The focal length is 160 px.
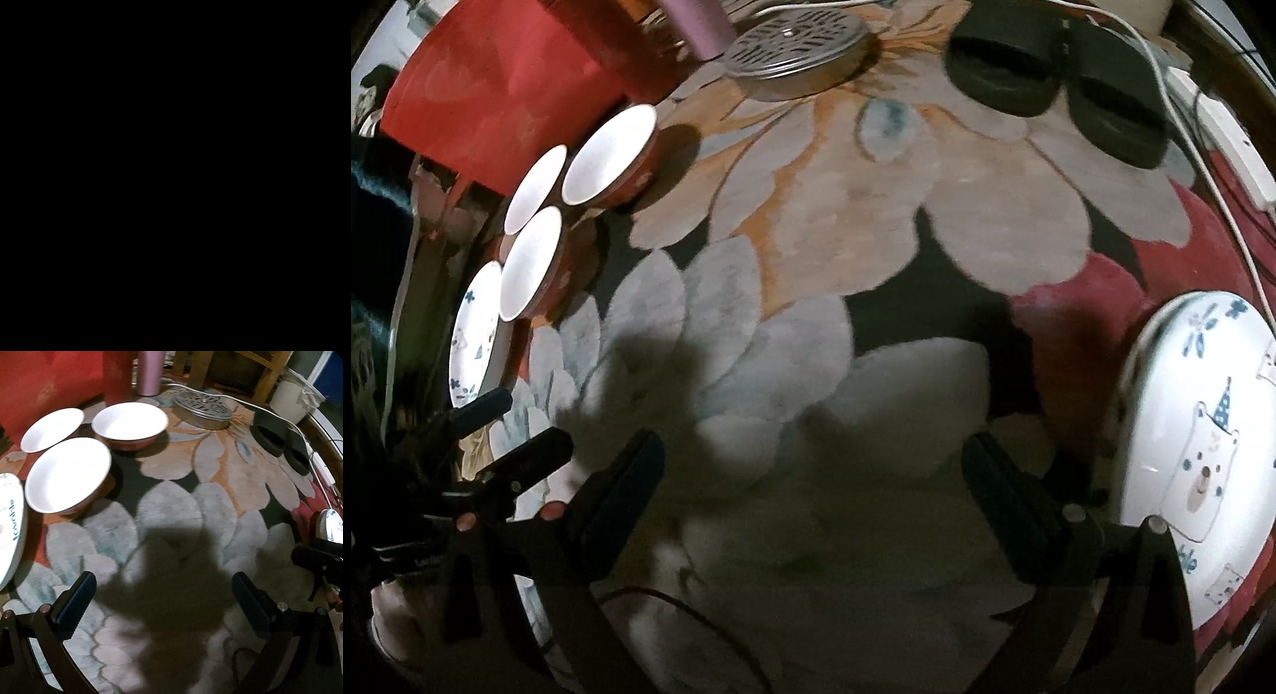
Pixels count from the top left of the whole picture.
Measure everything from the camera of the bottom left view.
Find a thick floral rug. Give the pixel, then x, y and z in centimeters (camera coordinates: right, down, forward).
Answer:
(192, 498), at (2.9, -3.2, 21.7)

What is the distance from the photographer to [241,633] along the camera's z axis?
6.26 inches

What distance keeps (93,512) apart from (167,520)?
92 millimetres

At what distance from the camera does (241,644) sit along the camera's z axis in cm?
15.3

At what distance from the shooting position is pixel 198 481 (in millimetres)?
230

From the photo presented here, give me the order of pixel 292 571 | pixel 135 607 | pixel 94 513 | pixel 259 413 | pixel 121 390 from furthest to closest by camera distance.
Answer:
pixel 259 413 → pixel 121 390 → pixel 292 571 → pixel 94 513 → pixel 135 607

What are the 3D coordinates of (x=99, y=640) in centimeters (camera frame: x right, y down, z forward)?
(-7.8, 12.9, 13.1)

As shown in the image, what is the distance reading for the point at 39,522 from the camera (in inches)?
6.43

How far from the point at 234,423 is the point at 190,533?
12.65 inches

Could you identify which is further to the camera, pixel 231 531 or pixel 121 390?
pixel 121 390

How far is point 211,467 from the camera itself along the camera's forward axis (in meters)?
0.246

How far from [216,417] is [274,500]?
0.630 ft

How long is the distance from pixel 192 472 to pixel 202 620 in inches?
7.89

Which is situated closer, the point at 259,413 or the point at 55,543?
the point at 55,543

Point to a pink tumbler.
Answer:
[149, 371]

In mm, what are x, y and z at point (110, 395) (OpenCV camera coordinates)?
(-125, -270, 245)

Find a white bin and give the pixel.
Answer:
(295, 401)

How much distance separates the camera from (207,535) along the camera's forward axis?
0.657 ft

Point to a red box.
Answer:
(42, 385)

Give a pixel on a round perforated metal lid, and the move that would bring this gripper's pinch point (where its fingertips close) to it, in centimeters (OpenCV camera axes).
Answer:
[203,407], offset (7.1, -26.9, 13.4)

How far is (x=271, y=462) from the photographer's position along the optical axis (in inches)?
11.66

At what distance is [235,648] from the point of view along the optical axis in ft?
0.492
